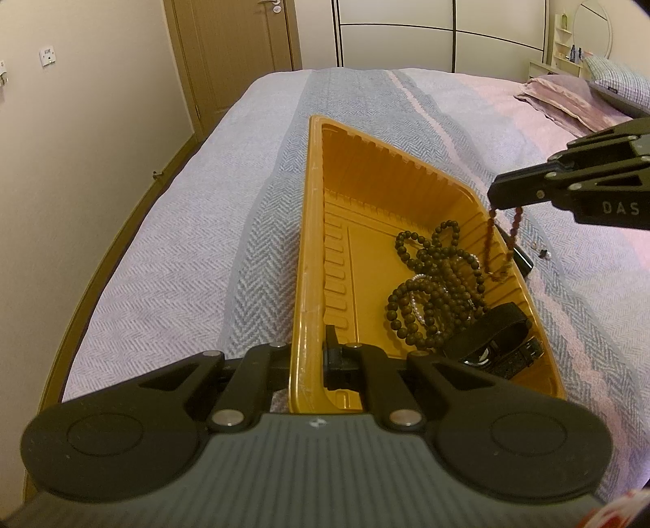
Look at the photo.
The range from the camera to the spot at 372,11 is 1.58 meters.
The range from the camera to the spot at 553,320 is 0.23 meters.
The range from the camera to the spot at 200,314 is 0.26 meters.
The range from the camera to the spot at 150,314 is 0.26 meters.
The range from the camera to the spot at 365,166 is 0.30 meters.
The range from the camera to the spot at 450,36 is 1.66 meters.
